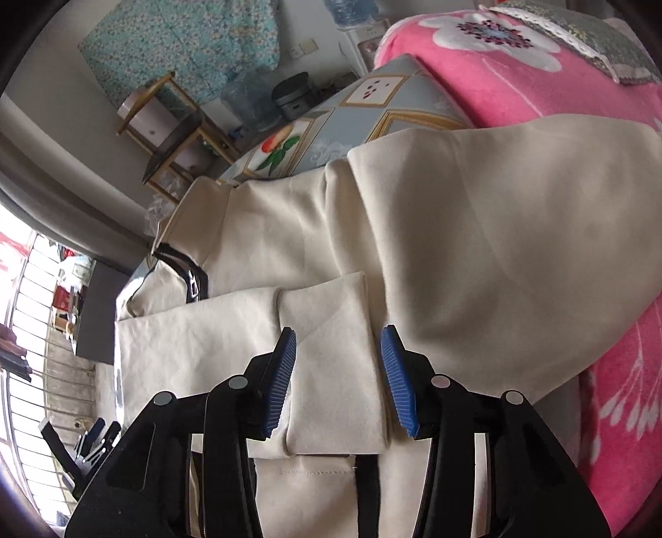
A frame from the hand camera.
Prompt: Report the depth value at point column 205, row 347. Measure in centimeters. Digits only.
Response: 20.9

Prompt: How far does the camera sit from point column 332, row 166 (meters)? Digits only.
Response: 0.195

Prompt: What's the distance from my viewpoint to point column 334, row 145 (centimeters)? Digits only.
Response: 23.3

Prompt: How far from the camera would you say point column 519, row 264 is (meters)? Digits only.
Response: 0.117

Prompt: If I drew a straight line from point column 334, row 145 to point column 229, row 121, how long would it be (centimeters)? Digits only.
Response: 157.1

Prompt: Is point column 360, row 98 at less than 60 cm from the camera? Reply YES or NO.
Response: YES

